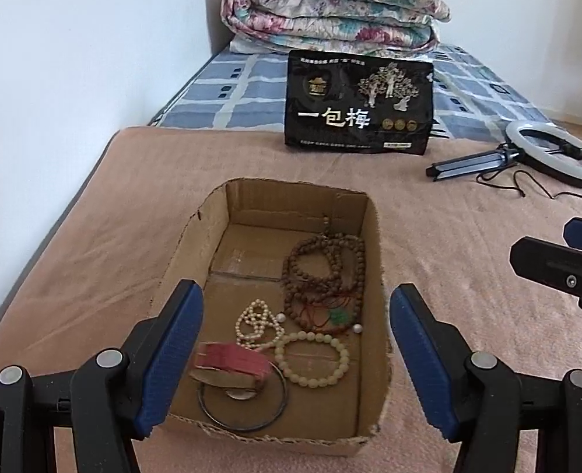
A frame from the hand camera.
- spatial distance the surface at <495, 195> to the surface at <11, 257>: 26 inches
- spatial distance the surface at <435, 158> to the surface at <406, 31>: 28 inches
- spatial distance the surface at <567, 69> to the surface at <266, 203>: 79 inches
